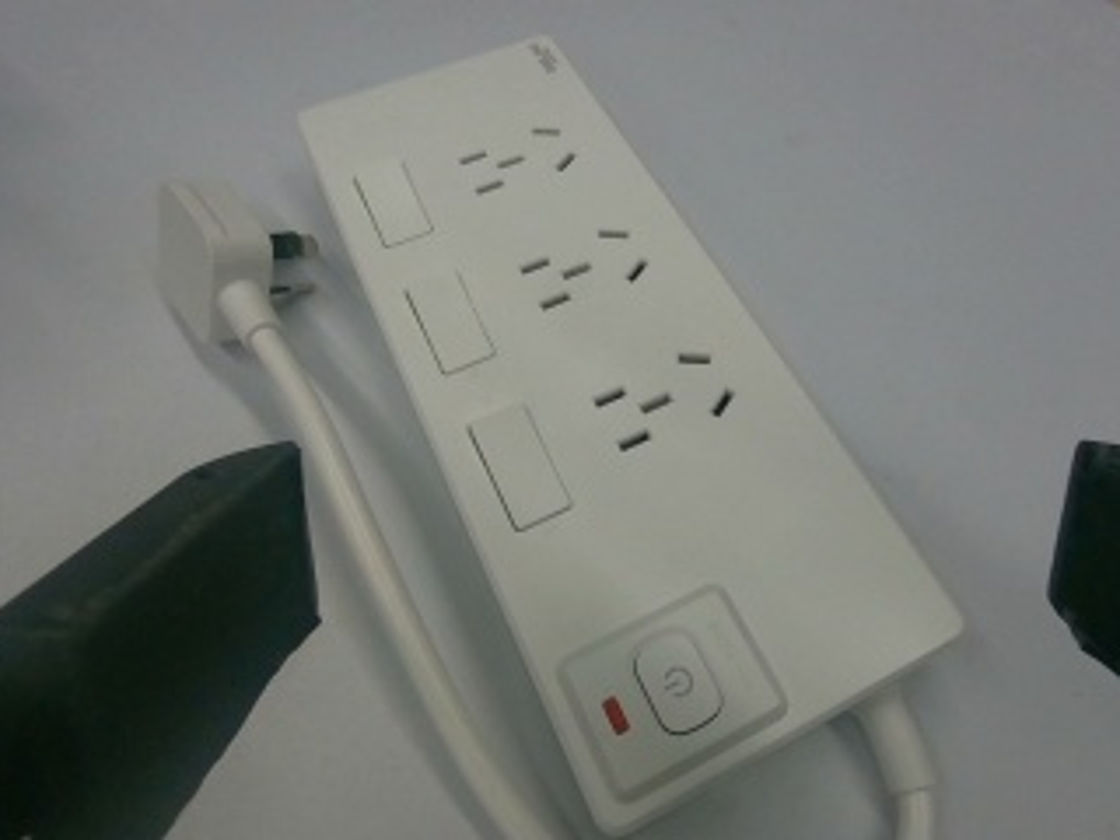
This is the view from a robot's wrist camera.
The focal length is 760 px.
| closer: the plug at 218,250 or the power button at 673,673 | The power button |
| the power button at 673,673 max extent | 2 cm |
